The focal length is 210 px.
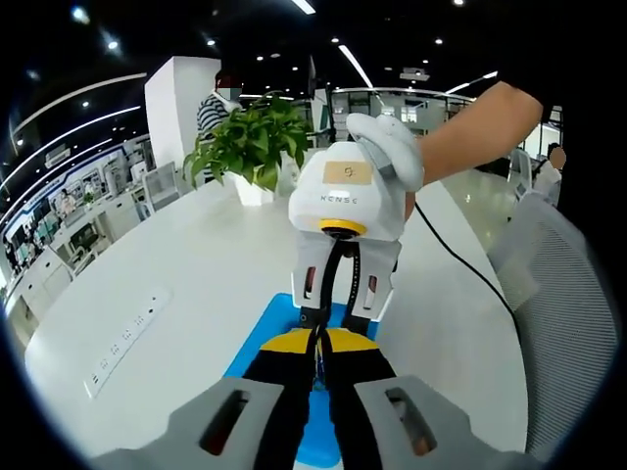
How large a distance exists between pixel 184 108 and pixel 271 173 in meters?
2.88

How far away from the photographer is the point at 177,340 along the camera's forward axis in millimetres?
226

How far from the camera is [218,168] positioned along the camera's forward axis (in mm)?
528

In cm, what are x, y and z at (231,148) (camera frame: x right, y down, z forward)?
(-22.4, -22.8, 47.4)

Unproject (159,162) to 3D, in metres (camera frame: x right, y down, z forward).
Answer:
(-2.601, -1.209, 2.509)

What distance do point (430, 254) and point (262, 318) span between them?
12.34 inches

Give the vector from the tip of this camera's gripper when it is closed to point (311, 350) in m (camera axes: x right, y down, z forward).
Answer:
(-0.006, -0.005, -0.030)

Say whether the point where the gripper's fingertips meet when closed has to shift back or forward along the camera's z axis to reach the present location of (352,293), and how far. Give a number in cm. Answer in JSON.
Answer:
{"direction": "forward", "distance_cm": 4.5}

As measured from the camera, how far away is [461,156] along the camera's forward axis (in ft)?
0.55

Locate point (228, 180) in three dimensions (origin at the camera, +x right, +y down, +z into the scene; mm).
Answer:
(-470, -291, 1002)

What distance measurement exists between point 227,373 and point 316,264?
0.444 ft

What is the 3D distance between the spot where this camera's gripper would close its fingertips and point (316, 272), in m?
0.06

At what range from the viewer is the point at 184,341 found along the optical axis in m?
0.23

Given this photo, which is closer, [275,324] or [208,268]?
[275,324]

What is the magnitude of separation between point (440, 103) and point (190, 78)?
6.05 meters

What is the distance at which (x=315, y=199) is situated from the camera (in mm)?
106

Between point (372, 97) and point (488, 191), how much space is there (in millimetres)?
4149

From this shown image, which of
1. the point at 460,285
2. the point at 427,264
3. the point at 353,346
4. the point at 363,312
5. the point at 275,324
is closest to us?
the point at 353,346

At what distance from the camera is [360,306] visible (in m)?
0.15

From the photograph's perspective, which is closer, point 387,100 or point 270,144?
point 270,144

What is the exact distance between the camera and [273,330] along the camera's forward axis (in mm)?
221

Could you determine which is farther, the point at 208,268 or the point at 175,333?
the point at 208,268

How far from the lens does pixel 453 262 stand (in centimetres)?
31.7

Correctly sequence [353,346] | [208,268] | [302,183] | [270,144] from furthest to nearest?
[270,144]
[208,268]
[302,183]
[353,346]

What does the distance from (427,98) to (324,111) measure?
4.96 m

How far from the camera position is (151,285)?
0.33 metres

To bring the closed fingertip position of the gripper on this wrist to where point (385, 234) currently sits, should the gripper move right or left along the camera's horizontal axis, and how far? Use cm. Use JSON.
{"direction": "right", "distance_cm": 3.8}
